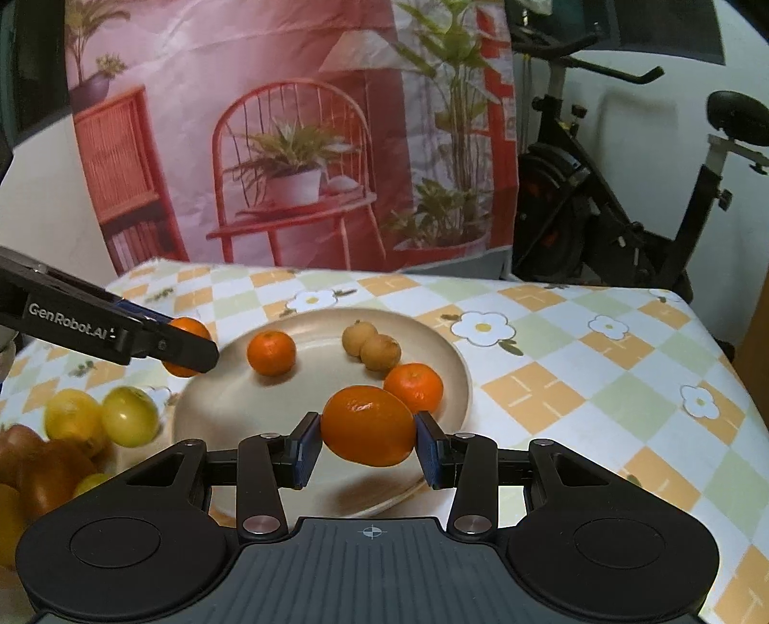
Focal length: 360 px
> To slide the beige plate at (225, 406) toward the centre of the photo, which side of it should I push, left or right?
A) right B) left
B
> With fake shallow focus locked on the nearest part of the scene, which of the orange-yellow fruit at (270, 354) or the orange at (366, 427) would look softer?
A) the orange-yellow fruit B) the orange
A
